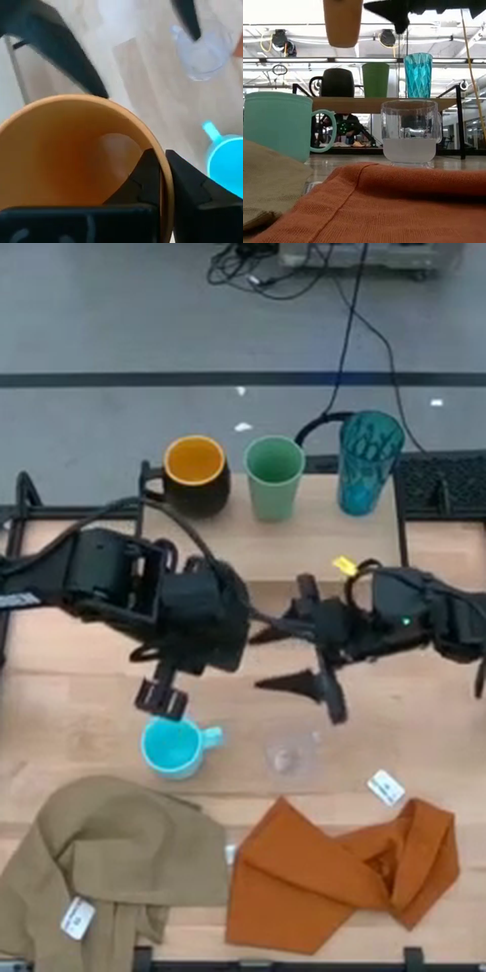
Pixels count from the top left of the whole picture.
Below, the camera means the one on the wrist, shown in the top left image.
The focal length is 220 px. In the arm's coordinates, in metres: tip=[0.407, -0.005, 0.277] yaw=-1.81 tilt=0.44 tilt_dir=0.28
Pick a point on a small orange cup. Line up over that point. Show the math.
Small orange cup: at (66, 169)
Where the gripper would land: (184, 140)
Offset right in the image ≈ -0.064 m
Offset up in the image ≈ -0.008 m
Image right, in the arm's axes = (cos(yaw), sin(yaw)) = (cos(-1.81), sin(-1.81)) = (-0.237, -0.972)
Image up, in the arm's axes = (-sin(yaw), cos(yaw)) = (0.972, -0.237)
Move = offset right * image right + offset up * image up = -0.064 * (-0.237, -0.972) + (-0.008) * (0.972, -0.237) = (0.007, 0.064) m
New position = tip + move = (0.407, -0.005) + (0.007, 0.064) = (0.414, 0.059) m
Length of the move = sqrt(0.007^2 + 0.064^2) = 0.064 m
Lined up to begin with (within 0.02 m)? 0.064 >= 0.02, so no
